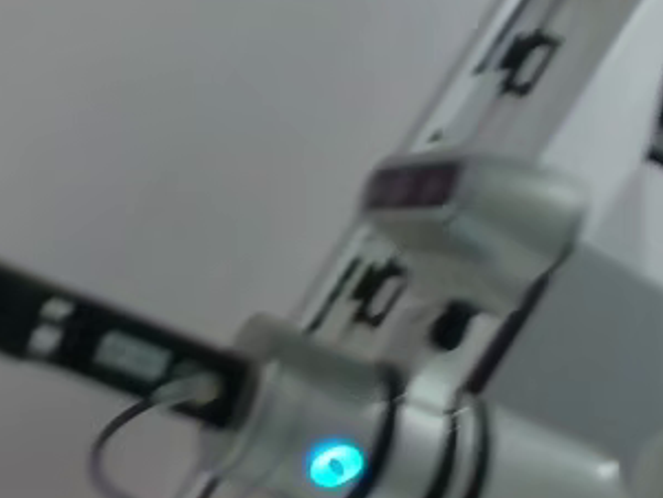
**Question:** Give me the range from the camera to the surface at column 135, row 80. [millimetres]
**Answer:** 795 mm

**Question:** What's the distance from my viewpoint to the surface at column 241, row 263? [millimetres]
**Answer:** 1134 mm

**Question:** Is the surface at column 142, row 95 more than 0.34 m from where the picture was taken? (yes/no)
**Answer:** yes

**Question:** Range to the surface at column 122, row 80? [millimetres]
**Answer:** 781 mm

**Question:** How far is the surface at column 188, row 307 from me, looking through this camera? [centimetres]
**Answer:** 107.4 cm

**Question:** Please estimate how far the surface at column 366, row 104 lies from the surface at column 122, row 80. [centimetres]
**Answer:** 44.4 cm

